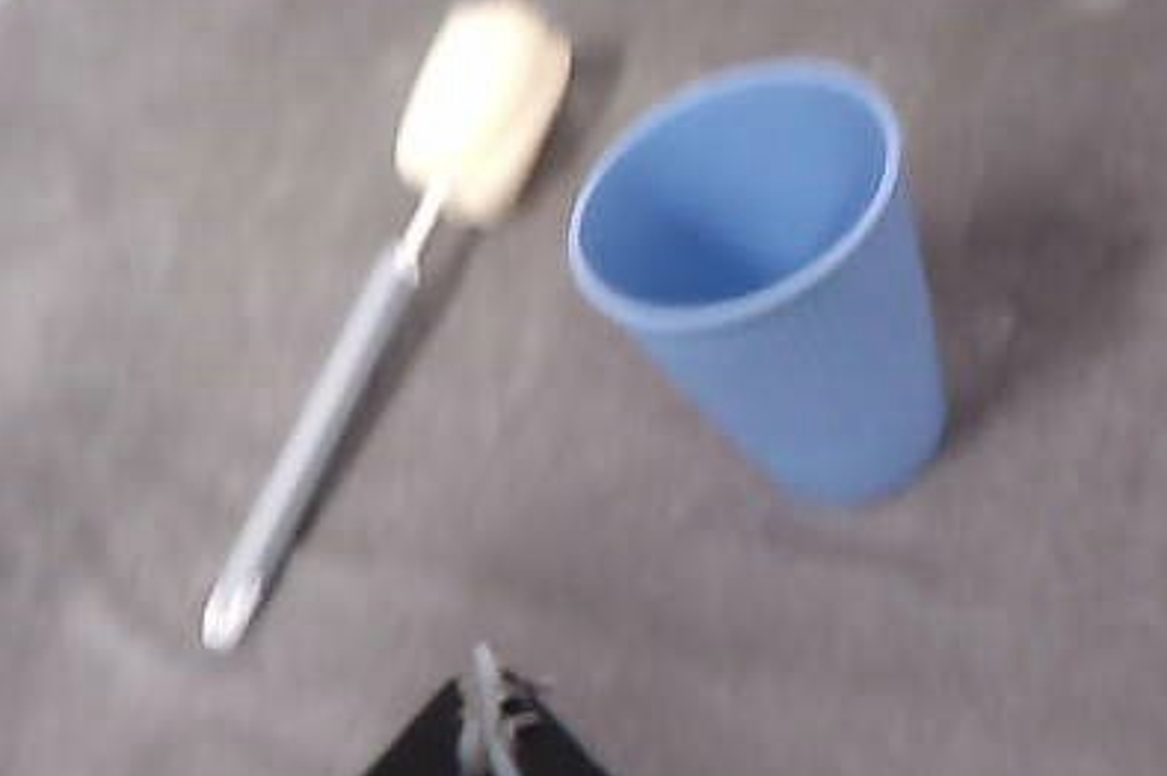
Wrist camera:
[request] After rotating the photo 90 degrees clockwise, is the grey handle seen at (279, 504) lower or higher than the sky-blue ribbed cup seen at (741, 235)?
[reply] higher
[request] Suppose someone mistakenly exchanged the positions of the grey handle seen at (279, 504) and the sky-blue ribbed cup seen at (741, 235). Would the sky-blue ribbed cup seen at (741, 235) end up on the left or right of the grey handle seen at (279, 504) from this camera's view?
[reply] left
